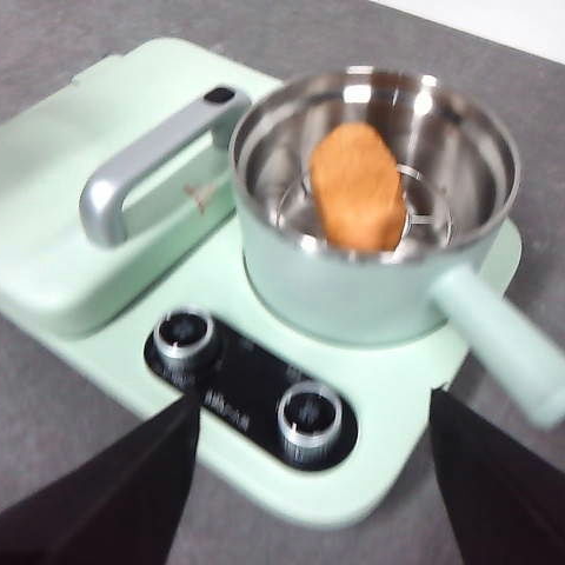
How much should the claw move across and up or down to aim at the potato seen at <360, 190>, in m? Use signs: + is right and down.
[0.025, -0.016]
What's the horizontal offset of the control knobs seen at <308, 412> from the tool tip in this view, in m? Count right as positive.
-0.002
Determine if the end effector, advanced 0.05 m along its pointing direction, would still be short of the straight side handle seen at <509, 346>.
Yes.
remaining TCP advance to the control knobs seen at <308, 412>, in m?
0.123
